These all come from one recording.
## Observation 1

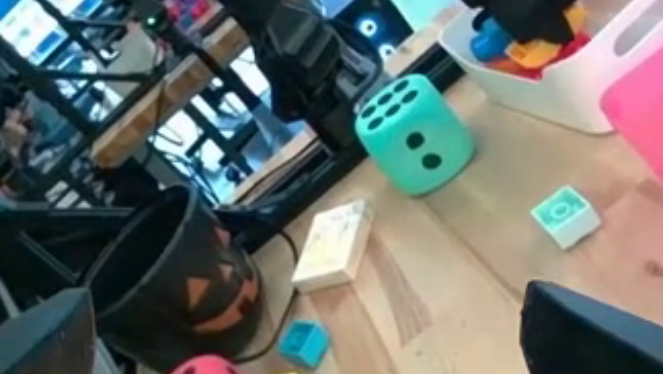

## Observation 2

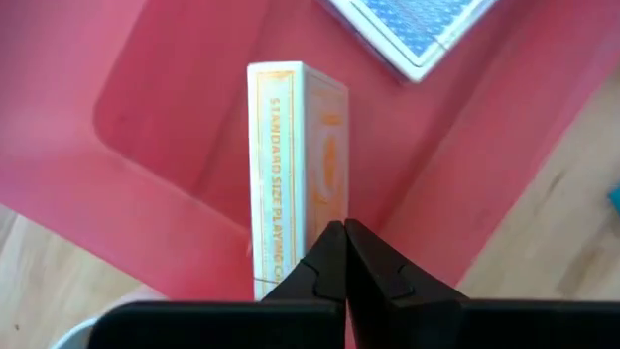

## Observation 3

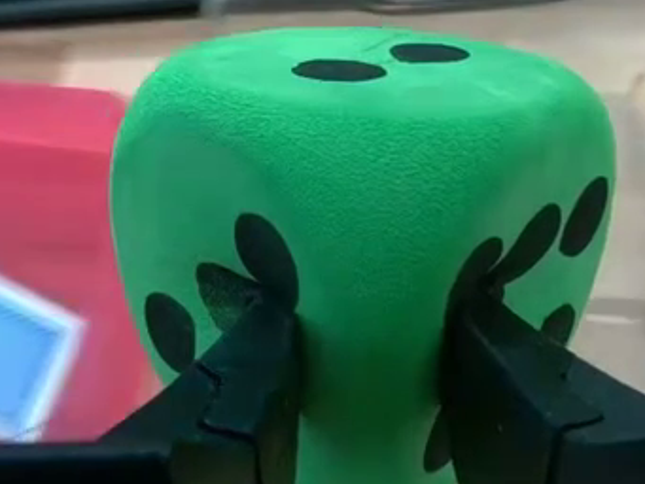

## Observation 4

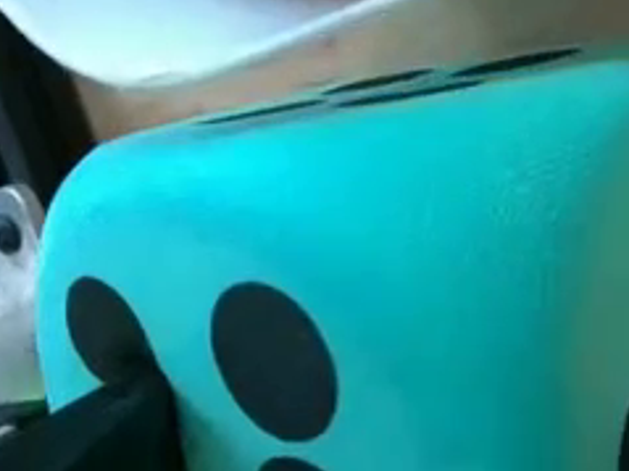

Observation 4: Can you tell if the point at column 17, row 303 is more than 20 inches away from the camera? No.
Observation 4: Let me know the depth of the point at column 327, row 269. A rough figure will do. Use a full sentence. The distance between the lens and the point at column 327, row 269 is 3 inches.
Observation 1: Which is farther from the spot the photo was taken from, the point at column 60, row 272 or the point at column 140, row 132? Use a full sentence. Between the point at column 60, row 272 and the point at column 140, row 132, the one lying at greater depth is the point at column 140, row 132.
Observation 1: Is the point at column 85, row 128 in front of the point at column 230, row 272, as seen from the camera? No.
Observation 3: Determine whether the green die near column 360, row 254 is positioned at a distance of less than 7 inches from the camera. Yes.
